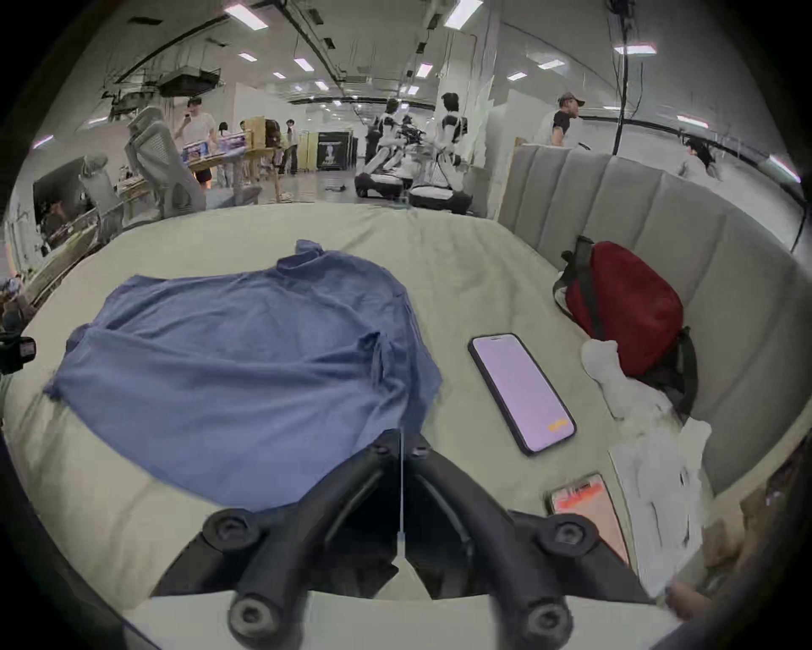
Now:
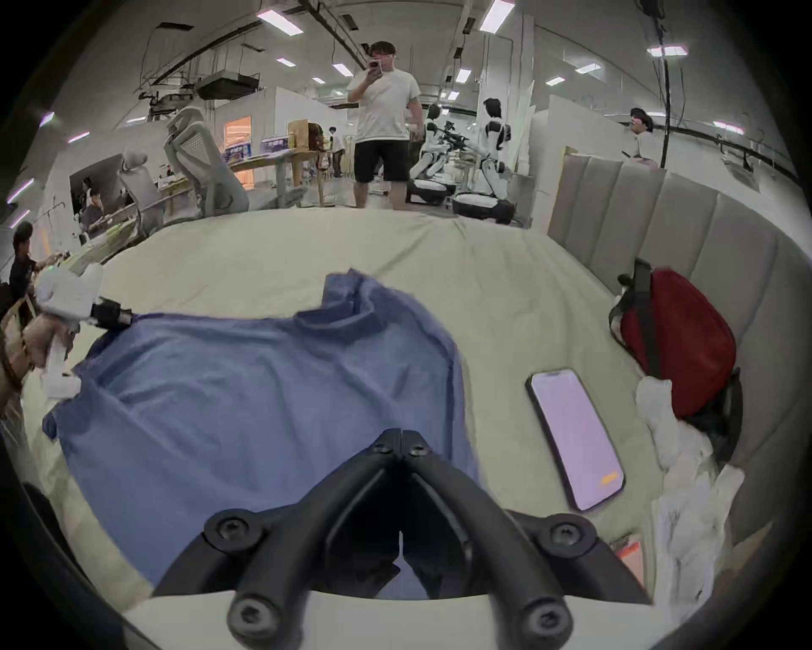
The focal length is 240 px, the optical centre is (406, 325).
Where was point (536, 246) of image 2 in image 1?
[485, 232]
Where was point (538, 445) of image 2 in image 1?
[484, 397]
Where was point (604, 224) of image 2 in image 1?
[549, 208]
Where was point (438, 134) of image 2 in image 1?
[395, 129]
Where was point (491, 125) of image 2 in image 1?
[448, 118]
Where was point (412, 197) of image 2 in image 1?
[369, 191]
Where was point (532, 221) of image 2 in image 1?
[487, 211]
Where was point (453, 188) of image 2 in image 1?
[410, 182]
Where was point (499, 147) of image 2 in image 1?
[455, 141]
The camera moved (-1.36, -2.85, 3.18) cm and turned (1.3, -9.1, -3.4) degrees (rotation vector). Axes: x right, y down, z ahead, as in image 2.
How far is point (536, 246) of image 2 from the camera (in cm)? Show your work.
Same point in image 1: (485, 232)
Lens distortion: too large to triangulate
Depth by eye ≈ 64.2 cm
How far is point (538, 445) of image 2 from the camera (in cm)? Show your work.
Same point in image 1: (484, 397)
Lens distortion: too large to triangulate
Depth by eye ≈ 19.4 cm
